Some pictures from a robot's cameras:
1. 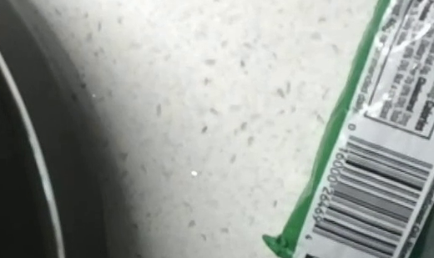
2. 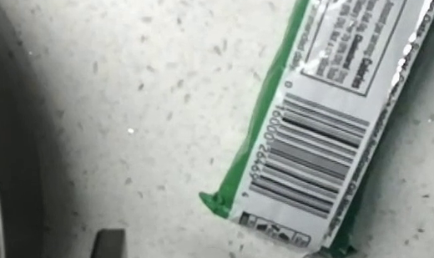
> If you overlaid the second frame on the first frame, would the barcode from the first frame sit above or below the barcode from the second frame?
below
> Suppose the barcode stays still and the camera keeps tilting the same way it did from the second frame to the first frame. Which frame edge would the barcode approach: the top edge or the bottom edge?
the bottom edge
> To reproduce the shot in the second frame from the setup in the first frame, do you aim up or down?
down
